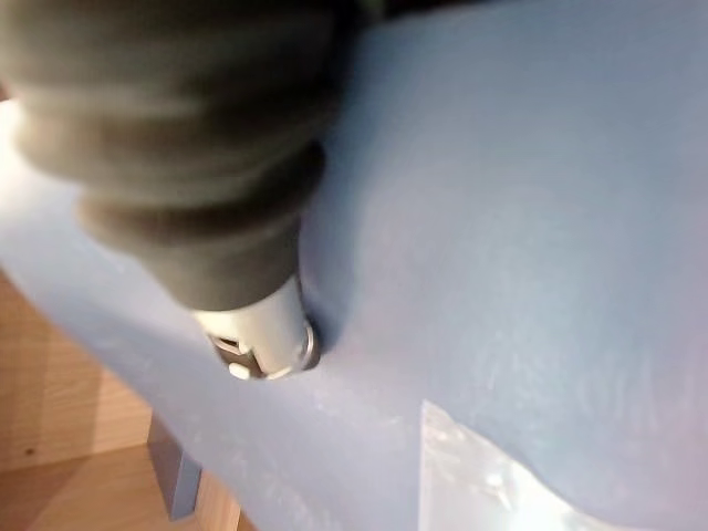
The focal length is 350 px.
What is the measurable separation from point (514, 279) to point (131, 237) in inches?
3.13

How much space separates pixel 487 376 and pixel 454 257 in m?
0.031

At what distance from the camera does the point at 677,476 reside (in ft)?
0.281

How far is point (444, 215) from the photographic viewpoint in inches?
3.14

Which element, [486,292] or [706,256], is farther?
[486,292]

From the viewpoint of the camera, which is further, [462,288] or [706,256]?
[462,288]

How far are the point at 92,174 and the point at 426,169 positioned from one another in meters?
0.069

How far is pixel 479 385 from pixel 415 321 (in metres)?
0.023

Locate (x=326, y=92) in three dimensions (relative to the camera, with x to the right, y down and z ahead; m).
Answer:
(-0.002, -0.040, 0.074)

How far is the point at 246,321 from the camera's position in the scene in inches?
3.46

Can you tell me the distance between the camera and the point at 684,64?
0.062 m

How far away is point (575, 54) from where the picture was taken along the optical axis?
0.066 m

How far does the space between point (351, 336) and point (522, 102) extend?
0.080 metres

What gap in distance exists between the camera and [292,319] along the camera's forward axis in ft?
0.325

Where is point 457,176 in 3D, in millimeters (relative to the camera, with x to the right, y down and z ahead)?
(26, -23, 76)

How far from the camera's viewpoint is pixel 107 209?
0.069 meters

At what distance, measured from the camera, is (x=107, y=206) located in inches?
2.73

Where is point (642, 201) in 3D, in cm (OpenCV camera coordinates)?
(5.3, -1.4, 6.1)

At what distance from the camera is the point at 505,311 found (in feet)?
0.256

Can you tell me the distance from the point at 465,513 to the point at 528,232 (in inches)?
4.13
